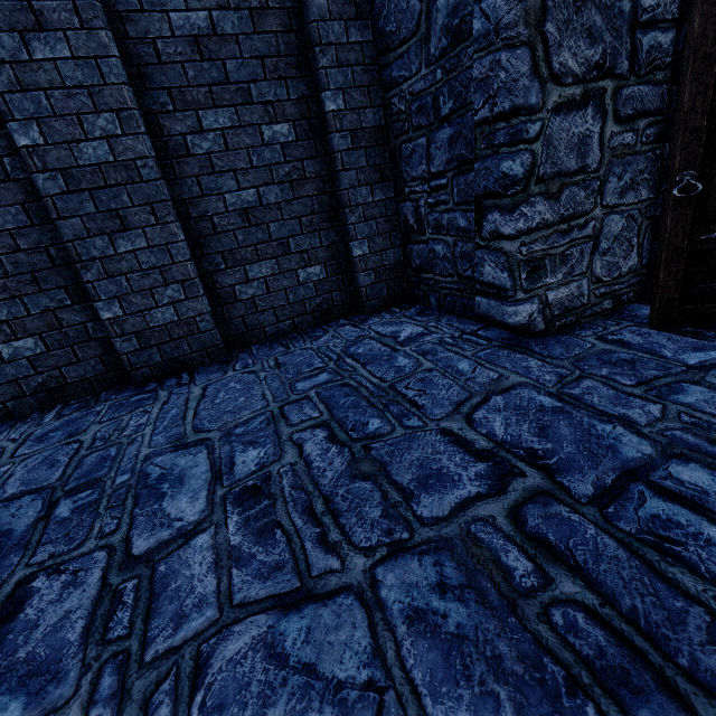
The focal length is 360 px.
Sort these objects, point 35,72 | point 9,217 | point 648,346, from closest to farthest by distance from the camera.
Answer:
point 648,346, point 35,72, point 9,217

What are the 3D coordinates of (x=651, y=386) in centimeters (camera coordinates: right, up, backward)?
(175, -17, -214)

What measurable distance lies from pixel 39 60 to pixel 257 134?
5.67ft

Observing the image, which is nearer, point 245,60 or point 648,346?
point 648,346

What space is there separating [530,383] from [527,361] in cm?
33

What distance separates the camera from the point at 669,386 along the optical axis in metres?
2.11

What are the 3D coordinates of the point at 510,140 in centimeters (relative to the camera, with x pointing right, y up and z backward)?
(103, 146, -241)

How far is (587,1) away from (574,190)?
43.0 inches

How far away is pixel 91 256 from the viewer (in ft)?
10.9

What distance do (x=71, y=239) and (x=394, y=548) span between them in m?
3.75

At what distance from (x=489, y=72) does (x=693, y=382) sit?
7.61 feet

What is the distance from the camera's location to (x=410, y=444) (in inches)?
81.4

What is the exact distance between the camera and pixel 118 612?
4.74 ft

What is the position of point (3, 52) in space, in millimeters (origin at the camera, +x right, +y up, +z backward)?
(-2722, 2352, -2752)

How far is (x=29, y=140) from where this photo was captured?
116 inches

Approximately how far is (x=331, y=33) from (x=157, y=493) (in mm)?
4373

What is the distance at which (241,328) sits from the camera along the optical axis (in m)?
4.24

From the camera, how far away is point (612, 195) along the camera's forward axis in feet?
9.27

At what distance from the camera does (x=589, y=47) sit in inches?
92.7

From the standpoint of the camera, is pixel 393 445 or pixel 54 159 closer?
pixel 393 445

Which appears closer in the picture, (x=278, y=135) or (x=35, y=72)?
(x=35, y=72)

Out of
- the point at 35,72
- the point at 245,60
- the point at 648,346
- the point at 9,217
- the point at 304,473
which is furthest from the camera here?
the point at 245,60

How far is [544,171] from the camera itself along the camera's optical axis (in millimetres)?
2504
